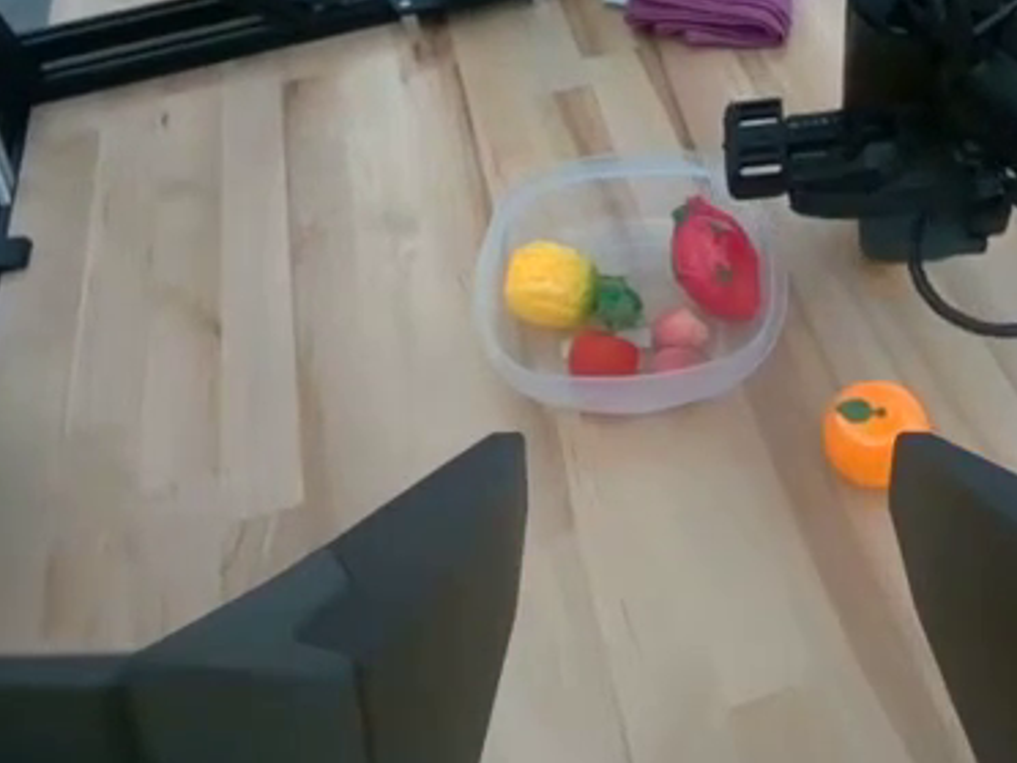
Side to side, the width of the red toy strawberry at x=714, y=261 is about 0.047 metres.
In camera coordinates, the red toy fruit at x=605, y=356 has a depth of 0.499 metres.
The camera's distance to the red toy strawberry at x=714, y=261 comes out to 0.508 metres.
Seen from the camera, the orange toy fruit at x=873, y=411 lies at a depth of 0.445 metres.
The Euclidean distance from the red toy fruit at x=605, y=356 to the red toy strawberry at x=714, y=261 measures 0.083 metres.
